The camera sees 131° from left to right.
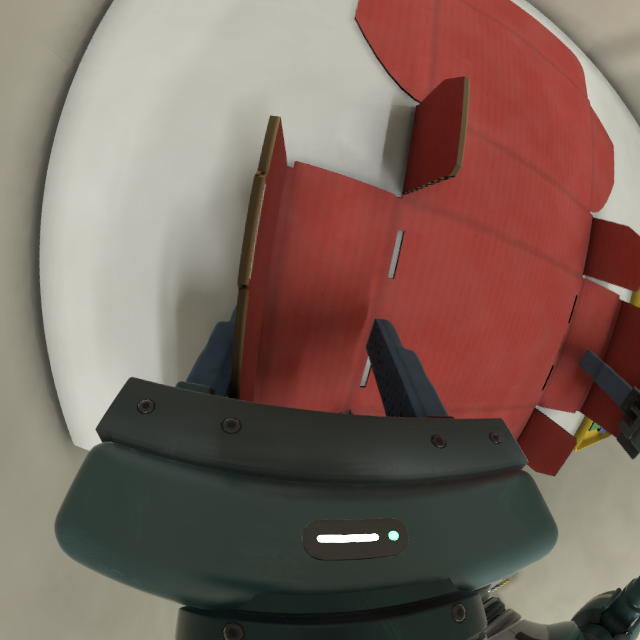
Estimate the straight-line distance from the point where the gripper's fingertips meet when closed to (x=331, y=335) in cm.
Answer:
2.6

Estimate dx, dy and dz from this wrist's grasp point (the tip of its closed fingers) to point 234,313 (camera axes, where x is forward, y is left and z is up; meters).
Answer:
(-0.027, 0.037, 0.005)

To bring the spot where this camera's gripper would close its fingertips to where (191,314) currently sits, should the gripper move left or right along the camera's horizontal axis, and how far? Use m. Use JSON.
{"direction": "left", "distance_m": 0.083}

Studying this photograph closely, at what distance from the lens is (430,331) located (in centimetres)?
19.8

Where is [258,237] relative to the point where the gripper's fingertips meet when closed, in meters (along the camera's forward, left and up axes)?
(-0.082, 0.014, 0.024)

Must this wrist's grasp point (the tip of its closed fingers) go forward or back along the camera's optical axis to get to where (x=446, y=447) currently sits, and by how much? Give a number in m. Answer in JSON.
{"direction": "back", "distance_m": 0.092}

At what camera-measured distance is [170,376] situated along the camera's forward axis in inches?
7.30

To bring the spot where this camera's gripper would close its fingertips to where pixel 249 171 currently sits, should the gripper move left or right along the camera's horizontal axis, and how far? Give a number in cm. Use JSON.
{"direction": "left", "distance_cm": 4.0}

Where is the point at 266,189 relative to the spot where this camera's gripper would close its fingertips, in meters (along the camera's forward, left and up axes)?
(-0.087, 0.011, 0.036)

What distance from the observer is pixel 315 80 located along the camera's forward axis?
135 mm

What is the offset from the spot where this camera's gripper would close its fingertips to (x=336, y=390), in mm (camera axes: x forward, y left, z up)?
(43, -14, -48)

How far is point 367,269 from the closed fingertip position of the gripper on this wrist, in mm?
51

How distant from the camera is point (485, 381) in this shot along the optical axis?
22.4cm

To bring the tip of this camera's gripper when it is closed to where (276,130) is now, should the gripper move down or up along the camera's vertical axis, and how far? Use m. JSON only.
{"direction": "up", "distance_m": 0.050}

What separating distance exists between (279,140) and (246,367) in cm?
7.3

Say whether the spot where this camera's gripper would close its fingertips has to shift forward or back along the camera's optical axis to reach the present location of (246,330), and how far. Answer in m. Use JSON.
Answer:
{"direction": "back", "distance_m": 0.074}

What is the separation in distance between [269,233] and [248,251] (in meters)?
0.04

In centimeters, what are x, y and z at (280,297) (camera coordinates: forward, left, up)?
(15.0, 2.1, 1.2)

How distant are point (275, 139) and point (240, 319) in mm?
49

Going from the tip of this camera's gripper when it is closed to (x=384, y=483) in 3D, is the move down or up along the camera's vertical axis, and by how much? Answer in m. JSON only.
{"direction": "down", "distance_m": 0.033}
